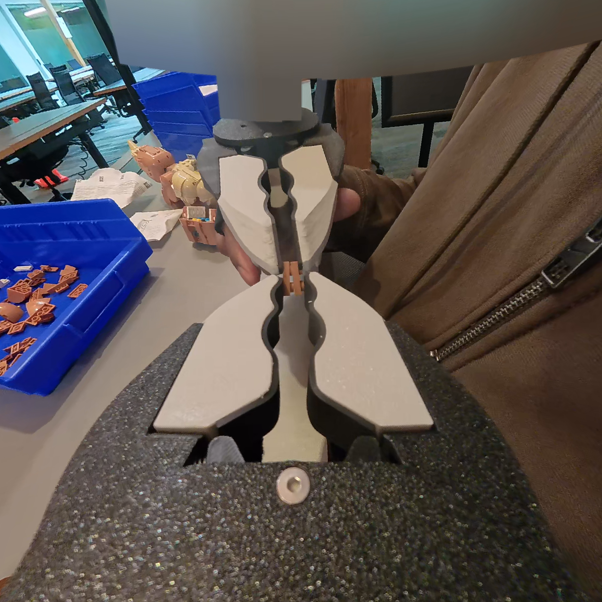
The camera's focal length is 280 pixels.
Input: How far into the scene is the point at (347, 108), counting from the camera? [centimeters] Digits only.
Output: 147.0
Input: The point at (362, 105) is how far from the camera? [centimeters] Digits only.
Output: 146.9
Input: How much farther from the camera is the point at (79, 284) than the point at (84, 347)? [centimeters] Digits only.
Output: 9.0
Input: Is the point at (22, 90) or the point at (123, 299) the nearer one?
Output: point at (123, 299)
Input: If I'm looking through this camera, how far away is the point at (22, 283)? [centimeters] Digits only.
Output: 38.9
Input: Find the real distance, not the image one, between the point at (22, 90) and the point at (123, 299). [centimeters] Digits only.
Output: 701.4
